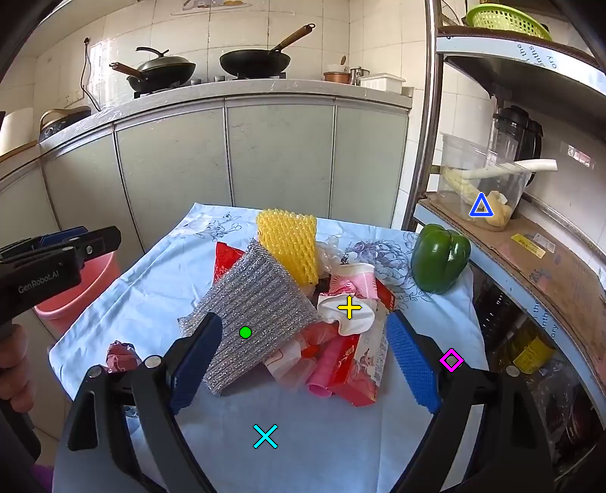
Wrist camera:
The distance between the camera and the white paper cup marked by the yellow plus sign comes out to 19.1 cm.
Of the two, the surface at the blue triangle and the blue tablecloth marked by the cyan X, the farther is the surface at the blue triangle.
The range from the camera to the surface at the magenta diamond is 6.8 cm.
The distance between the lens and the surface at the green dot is 18.0 cm.
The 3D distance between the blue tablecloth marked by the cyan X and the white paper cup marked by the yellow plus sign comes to 13.3 cm.
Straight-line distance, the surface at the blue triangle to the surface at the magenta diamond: 48.8 cm.
